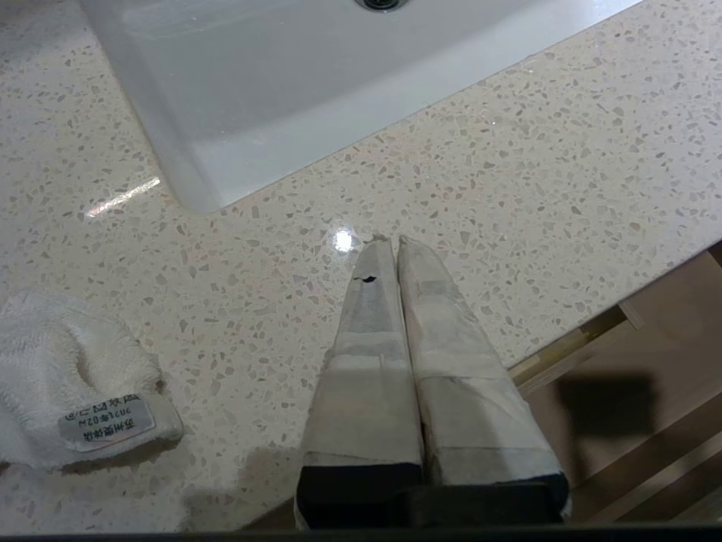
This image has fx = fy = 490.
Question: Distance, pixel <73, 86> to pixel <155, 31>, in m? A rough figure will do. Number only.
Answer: 0.21

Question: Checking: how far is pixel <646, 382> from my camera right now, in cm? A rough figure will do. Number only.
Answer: 78

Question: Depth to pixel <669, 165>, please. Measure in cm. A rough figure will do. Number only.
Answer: 24

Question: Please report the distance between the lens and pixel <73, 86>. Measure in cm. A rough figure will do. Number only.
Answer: 25

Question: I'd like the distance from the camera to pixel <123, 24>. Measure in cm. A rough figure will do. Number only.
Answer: 41

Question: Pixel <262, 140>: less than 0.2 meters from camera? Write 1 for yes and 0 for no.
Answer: 0

